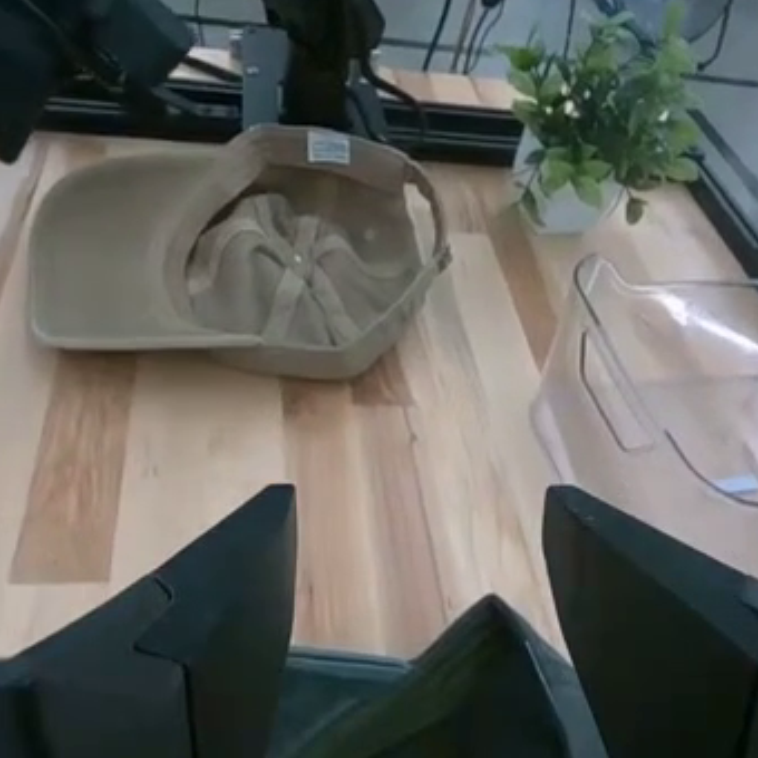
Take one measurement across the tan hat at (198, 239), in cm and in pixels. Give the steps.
True size ≈ 26.5 cm
Opposite edges: (34, 219), (441, 270)
Size in the image = sqrt((441 - 34)^2 + (270 - 219)^2) = 410 px
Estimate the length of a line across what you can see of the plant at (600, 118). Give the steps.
True size ≈ 11.8 cm
Opposite edges: (527, 127), (689, 108)
Size in the image = sqrt((689 - 527)^2 + (127 - 108)^2) = 163 px
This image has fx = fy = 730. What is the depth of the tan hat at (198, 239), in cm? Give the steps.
Depth = focal length * true size / size in the image = 730 * 26.5 / 410 = 47.2 cm
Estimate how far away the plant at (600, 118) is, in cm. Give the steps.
Depth = focal length * true size / size in the image = 730 * 11.8 / 163 = 52.8 cm
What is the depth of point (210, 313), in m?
0.471
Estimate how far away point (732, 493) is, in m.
0.449
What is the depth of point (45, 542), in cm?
35.8
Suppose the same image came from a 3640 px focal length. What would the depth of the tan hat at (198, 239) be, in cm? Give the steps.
Depth = focal length * true size / size in the image = 3640 * 26.5 / 410 = 235.3 cm
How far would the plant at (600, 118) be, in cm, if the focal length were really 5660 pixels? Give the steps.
Depth = focal length * true size / size in the image = 5660 * 11.8 / 163 = 409.7 cm
